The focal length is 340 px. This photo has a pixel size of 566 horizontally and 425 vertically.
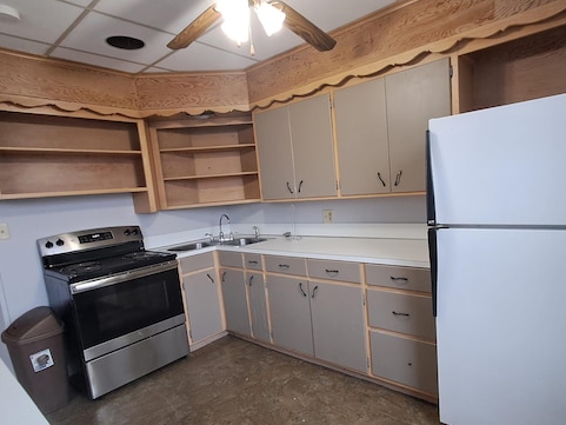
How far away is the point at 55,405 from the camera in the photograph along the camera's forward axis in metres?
2.41

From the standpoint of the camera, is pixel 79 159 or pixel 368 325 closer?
pixel 368 325

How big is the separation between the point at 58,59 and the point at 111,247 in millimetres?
1437

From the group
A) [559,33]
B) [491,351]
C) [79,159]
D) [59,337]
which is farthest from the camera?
[79,159]

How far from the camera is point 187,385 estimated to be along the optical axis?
8.19 feet

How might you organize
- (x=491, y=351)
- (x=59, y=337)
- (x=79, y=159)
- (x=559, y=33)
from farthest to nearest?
(x=79, y=159) → (x=59, y=337) → (x=559, y=33) → (x=491, y=351)

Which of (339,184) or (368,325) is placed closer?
(368,325)

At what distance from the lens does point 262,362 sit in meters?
2.69

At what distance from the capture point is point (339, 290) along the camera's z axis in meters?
2.26

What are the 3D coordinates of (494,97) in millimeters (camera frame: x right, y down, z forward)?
(1271, -687, 1974)

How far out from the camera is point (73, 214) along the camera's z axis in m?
2.96

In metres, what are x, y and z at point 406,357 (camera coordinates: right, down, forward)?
(0.75, 0.88, 1.95)

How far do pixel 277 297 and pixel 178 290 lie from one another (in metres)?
0.84

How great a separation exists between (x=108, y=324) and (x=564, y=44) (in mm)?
3277

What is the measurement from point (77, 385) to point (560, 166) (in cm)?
326

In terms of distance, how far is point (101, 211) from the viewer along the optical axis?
10.2ft

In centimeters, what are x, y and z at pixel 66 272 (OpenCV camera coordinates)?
(-151, 43, 257)

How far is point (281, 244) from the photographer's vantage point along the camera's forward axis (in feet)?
9.51

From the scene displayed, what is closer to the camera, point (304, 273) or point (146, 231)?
point (304, 273)

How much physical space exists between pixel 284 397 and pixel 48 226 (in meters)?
2.21

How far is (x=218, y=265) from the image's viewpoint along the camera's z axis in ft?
10.4

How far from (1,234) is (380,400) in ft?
9.28

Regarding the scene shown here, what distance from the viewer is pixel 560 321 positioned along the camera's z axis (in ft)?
4.06
